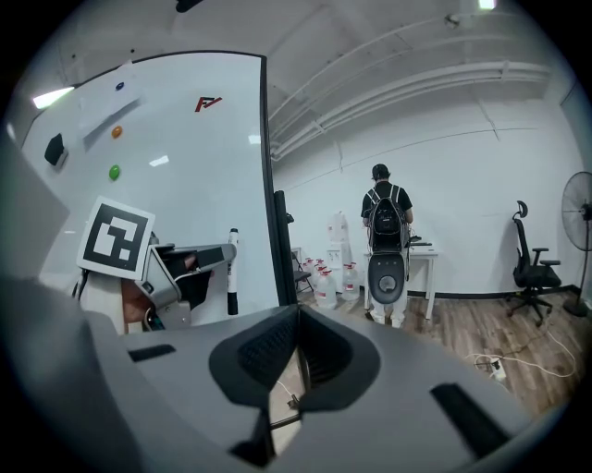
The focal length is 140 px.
> At which pixel can you see a person, and how far away, in feet? If it isn't there, say "can't see it".
(x=380, y=173), 4 feet
> what depth is point (x=353, y=133) at
A rough figure will do. Reply in plain English.
7 feet.
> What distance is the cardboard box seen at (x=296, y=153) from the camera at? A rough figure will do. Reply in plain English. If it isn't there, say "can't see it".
can't see it
